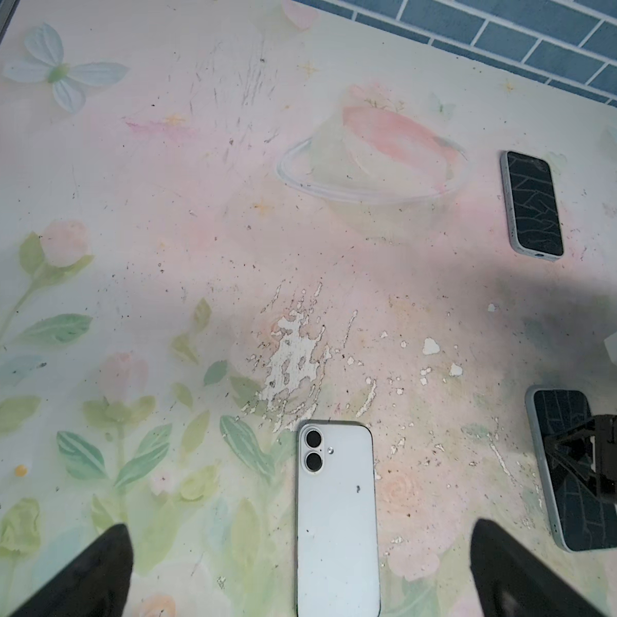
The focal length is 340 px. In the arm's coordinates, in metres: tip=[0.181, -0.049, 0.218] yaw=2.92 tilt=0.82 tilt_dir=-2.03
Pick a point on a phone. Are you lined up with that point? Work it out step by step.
Phone: at (338, 579)
Going straight down, the gripper lands at: (234, 486)
Error right in the picture ≈ 0.090 m
Error up in the picture ≈ -0.070 m
Picture right, in the arm's axes = (cos(yaw), sin(yaw)) = (cos(2.92), sin(2.92)) = (-0.976, 0.220)
Picture up, in the arm's axes = (-sin(yaw), cos(yaw)) = (-0.220, -0.976)
Move = error right · picture right + error up · picture up = 0.090 · (-0.976, 0.220) + (-0.070) · (-0.220, -0.976) = (-0.072, 0.088) m
New position = tip + move = (0.181, -0.049) + (-0.072, 0.088) = (0.109, 0.039) m
Distance to move = √((-0.072)² + 0.088²) = 0.114 m
Lined up (within 0.02 m)? 0.114 ≥ 0.02, so no
